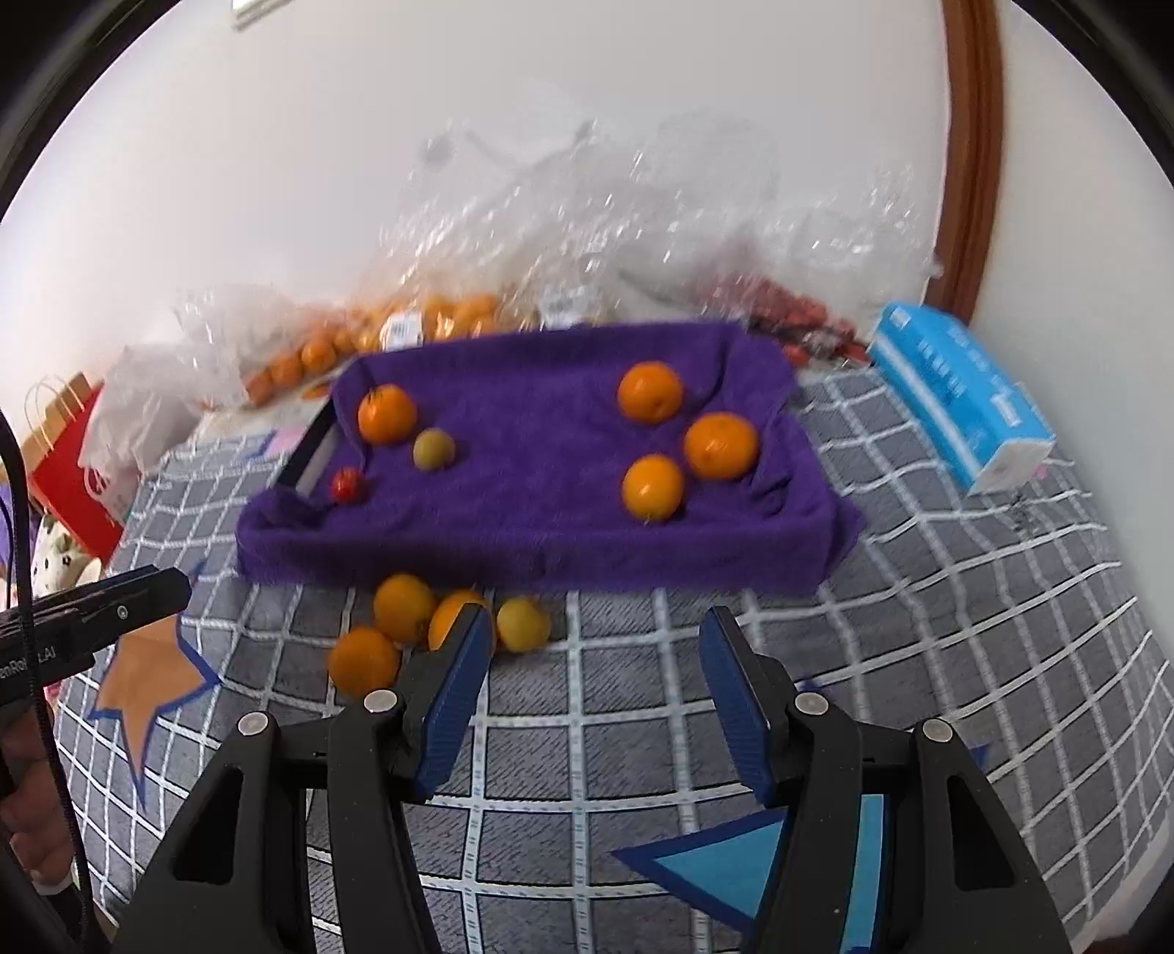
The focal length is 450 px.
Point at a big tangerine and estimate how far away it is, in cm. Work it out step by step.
Pixel: (719, 442)
Endpoints: (684, 446), (759, 446)
Size in the image = 759 - 684 = 75 px
Actual size ~ 4.2 cm
Depth = focal length * actual size / size in the image = 450 * 4.2 / 75 = 25.2 cm
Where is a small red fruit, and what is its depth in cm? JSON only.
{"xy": [348, 485], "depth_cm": 25.8}
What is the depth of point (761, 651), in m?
0.186
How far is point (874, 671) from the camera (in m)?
0.167
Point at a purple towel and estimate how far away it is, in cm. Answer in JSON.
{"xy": [527, 511], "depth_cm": 25.2}
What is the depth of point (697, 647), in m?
0.194
